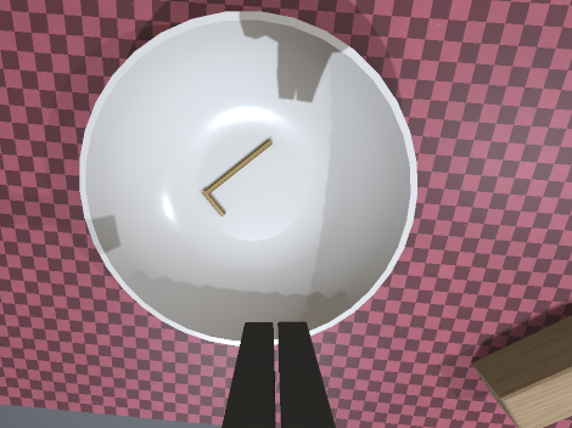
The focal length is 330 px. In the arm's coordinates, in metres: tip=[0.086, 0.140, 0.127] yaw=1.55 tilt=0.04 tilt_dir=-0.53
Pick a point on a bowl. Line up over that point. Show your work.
Bowl: pixel (279, 207)
Spot straight below the gripper: (276, 220)
Offset right in the picture ≈ 0.002 m
Offset up in the picture ≈ 0.008 m
Picture right, in the arm's axes = (cos(yaw), sin(yaw)) = (cos(1.55), sin(1.55)) = (0.021, 1.000)
Picture up, in the arm's axes = (-sin(yaw), cos(yaw)) = (-1.000, 0.021)
Move = offset right × picture right + offset up × picture up = 0.002 × (0.021, 1.000) + 0.008 × (-1.000, 0.021) = (-0.008, 0.002) m
Goal = tip + move = (0.086, 0.140) + (-0.008, 0.002) = (0.078, 0.142) m
Length of the move = √((-0.008)² + 0.002²) = 0.008 m
Lined up already (within 0.02 m)? 0.008 < 0.02, so yes
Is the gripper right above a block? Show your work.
Block: pixel (532, 377)
Spot straight below the gripper: (276, 220)
Offset right in the picture ≈ 0.147 m
Offset up in the picture ≈ -0.093 m
Picture right, in the arm's axes = (cos(yaw), sin(yaw)) = (cos(1.55), sin(1.55)) = (0.021, 1.000)
Picture up, in the arm's axes = (-sin(yaw), cos(yaw)) = (-1.000, 0.021)
Move = offset right × picture right + offset up × picture up = 0.147 × (0.021, 1.000) + (-0.093) × (-1.000, 0.021) = (0.096, 0.145) m
Goal = tip + move = (0.086, 0.140) + (0.096, 0.145) = (0.182, 0.285) m
Length of the move = √(0.096² + 0.145²) = 0.174 m
Lined up (within 0.02 m)? 0.174 ≥ 0.02, so no
